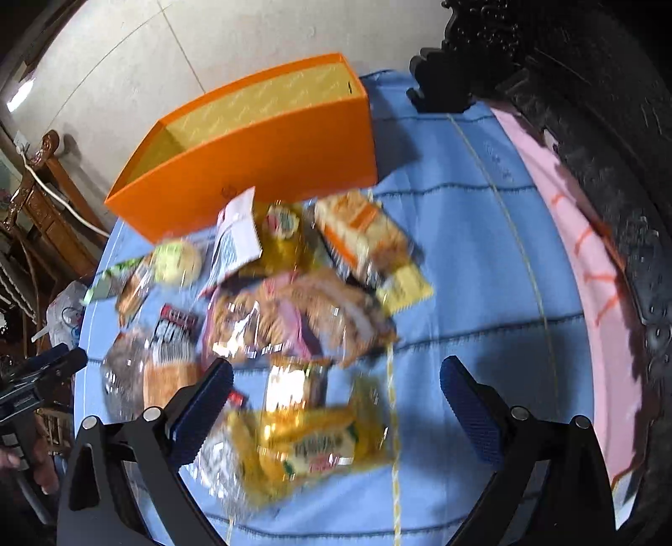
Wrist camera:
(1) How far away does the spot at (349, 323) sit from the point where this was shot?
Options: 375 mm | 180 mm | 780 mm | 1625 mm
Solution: 180 mm
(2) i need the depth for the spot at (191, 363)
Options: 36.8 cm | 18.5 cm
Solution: 18.5 cm
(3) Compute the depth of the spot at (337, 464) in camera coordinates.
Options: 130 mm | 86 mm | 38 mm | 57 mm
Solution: 130 mm
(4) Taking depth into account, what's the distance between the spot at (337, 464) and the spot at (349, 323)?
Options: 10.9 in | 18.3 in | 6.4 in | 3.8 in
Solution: 3.8 in
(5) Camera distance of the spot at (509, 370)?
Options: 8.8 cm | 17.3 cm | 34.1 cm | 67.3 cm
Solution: 17.3 cm
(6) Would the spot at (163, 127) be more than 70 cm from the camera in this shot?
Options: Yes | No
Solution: No
